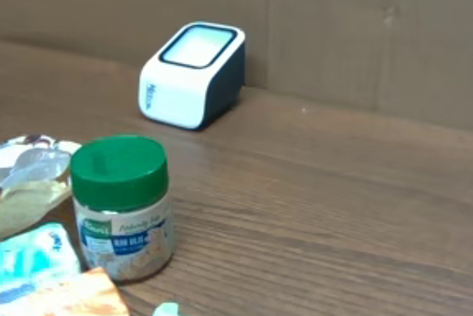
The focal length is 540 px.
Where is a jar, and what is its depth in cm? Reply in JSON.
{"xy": [120, 181], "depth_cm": 33.9}
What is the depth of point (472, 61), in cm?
56.8
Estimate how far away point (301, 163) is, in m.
0.53
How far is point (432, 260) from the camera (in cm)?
39.4
